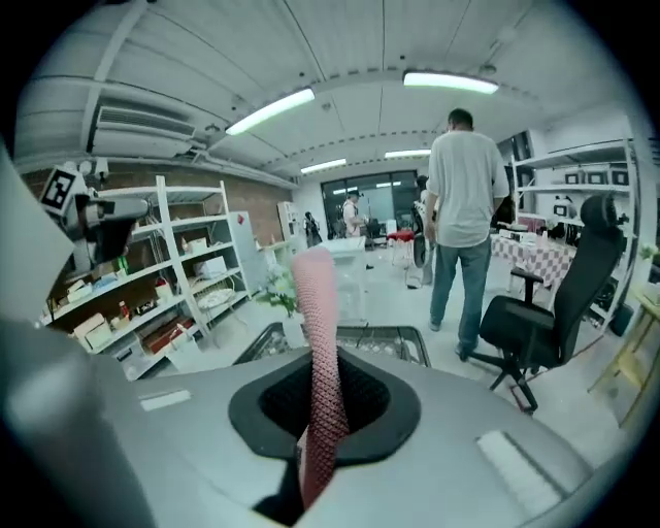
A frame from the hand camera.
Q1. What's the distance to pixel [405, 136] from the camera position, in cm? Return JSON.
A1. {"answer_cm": 268}

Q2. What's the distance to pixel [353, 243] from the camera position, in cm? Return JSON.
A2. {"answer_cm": 166}

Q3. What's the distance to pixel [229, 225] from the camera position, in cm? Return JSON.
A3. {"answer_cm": 215}

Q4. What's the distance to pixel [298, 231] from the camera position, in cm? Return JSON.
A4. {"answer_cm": 552}

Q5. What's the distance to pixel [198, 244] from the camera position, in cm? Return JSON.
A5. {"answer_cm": 175}

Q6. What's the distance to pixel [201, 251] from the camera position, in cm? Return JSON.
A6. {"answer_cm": 176}

